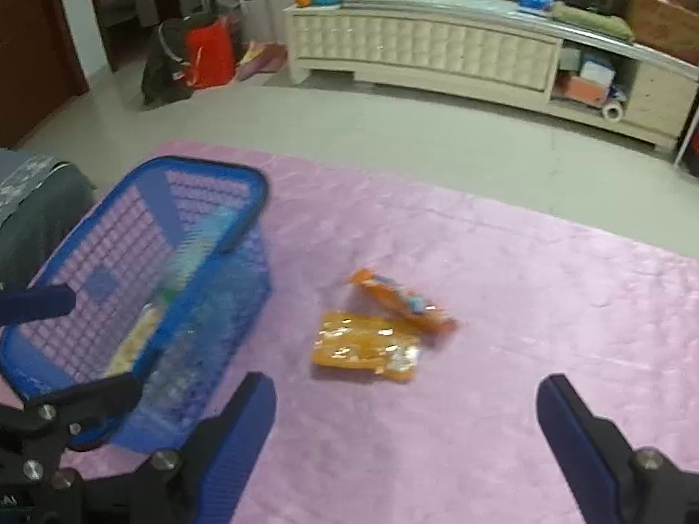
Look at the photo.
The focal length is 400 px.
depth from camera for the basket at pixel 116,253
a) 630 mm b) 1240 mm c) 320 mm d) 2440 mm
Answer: c)
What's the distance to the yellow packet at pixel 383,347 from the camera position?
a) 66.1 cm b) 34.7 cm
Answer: b)
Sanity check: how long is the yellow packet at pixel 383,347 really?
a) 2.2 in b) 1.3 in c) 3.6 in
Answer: c)
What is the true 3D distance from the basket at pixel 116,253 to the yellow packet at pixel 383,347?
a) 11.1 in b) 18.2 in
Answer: a)
